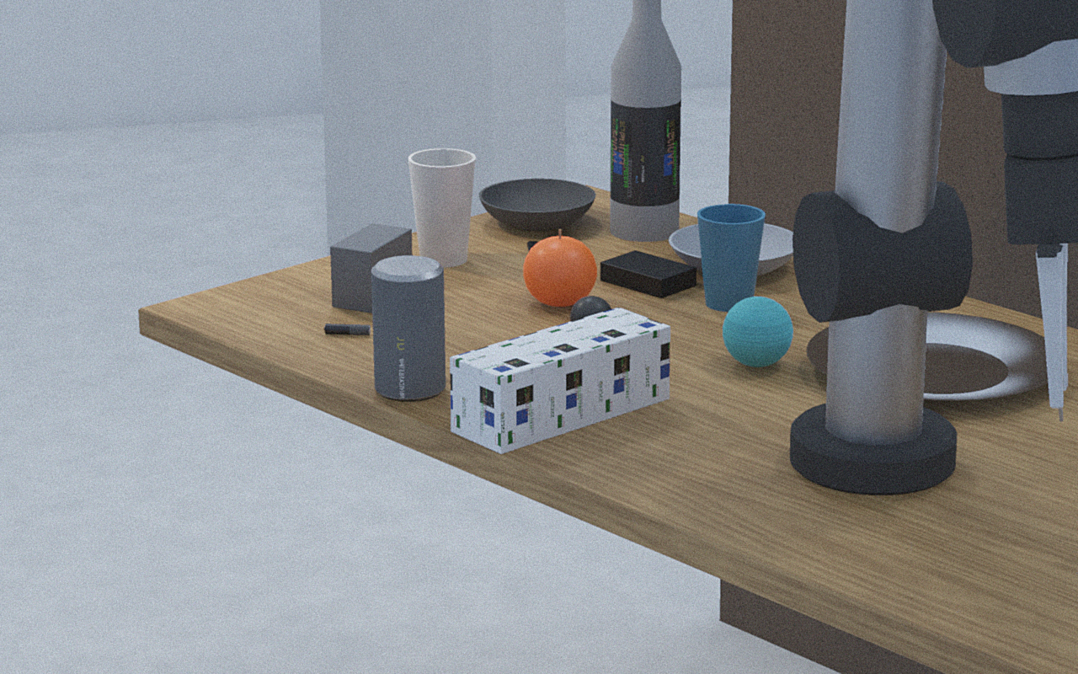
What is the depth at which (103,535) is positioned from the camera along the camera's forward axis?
374.0cm

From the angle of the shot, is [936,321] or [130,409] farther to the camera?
[130,409]

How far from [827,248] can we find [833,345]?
0.099 m

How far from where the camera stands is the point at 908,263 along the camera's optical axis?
2.168 m

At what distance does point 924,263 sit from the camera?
2.171 meters

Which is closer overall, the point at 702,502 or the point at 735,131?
the point at 702,502

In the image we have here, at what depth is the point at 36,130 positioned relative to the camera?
18.864ft

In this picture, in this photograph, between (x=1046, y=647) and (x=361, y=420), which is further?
(x=361, y=420)

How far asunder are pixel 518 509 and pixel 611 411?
145.0 centimetres

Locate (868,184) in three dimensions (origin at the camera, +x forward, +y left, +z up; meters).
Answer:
(2.155, -0.268, 0.124)

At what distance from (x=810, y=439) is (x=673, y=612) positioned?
50.53 inches

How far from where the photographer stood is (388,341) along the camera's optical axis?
2.408m

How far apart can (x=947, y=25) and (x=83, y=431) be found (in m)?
2.493

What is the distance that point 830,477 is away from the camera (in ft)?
7.299

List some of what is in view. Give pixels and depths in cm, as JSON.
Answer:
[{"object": "bowl", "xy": [537, 202], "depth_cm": 297.9}, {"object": "cup", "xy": [729, 253], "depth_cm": 263.0}]

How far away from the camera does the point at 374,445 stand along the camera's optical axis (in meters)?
4.052

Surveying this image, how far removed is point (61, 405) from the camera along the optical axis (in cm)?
421.5

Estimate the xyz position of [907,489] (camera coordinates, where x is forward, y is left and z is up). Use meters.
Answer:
(2.217, -0.308, -0.127)
